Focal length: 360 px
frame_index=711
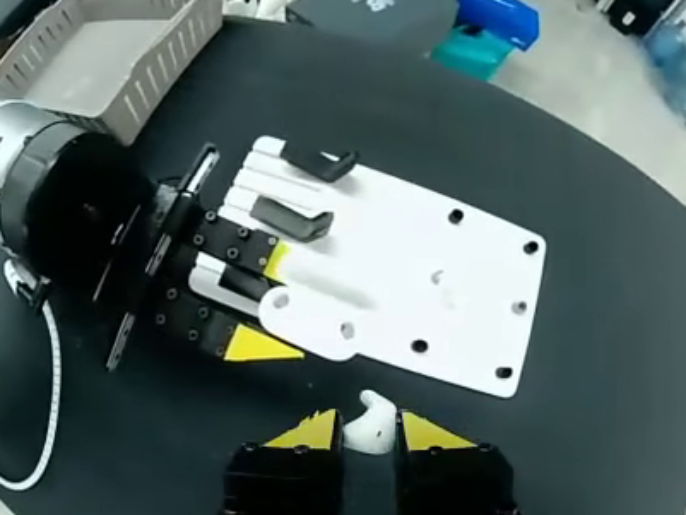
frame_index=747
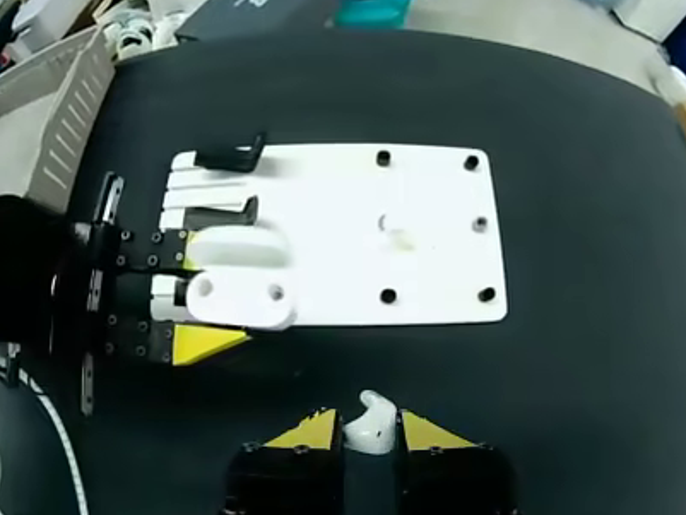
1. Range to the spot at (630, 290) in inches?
It's 11.0 in away.
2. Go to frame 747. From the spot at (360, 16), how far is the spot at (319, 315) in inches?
~43.7 in
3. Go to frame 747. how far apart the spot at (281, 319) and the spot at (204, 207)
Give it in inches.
roughly 6.4 in
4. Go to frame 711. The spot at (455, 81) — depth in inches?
That's 14.9 in.
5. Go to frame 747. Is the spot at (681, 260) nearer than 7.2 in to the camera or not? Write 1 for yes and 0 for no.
0
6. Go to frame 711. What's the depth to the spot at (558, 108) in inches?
54.5 in.
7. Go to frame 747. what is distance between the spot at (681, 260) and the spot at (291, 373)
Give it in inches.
Looks like 17.8 in.
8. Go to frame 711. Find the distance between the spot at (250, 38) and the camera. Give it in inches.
The depth is 15.3 in.
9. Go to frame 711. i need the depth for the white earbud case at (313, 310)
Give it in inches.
Close to 6.5 in.
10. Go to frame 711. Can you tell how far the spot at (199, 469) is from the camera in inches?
Close to 9.9 in.
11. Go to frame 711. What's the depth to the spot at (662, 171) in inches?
The camera is 53.0 in from the spot at (662, 171).
